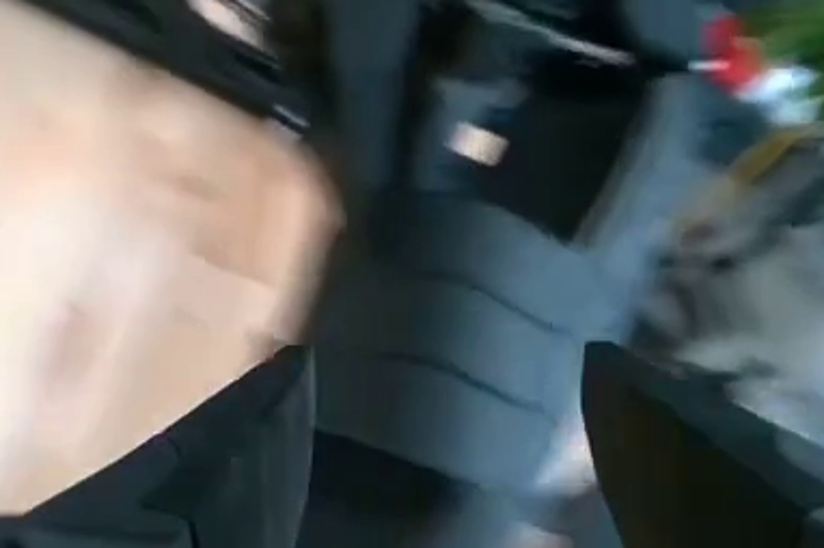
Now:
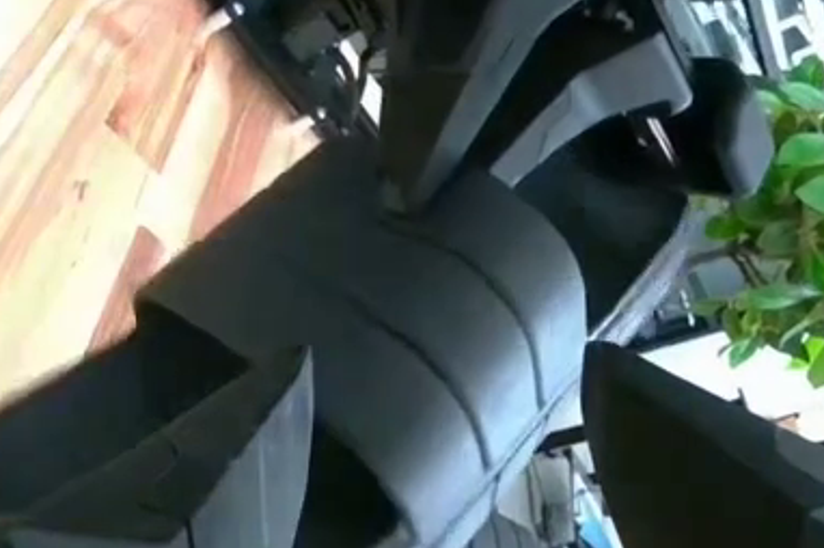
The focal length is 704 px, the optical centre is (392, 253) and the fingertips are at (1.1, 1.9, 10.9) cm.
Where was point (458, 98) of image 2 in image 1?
[342, 130]
